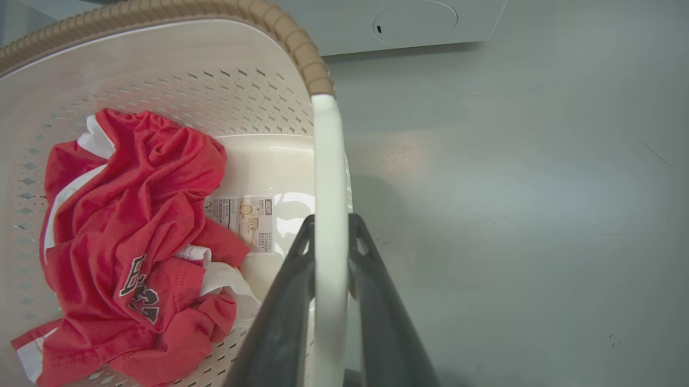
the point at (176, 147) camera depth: 19.6 cm
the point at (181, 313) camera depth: 17.0 cm
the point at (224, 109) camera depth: 20.5 cm
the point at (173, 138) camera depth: 19.3 cm
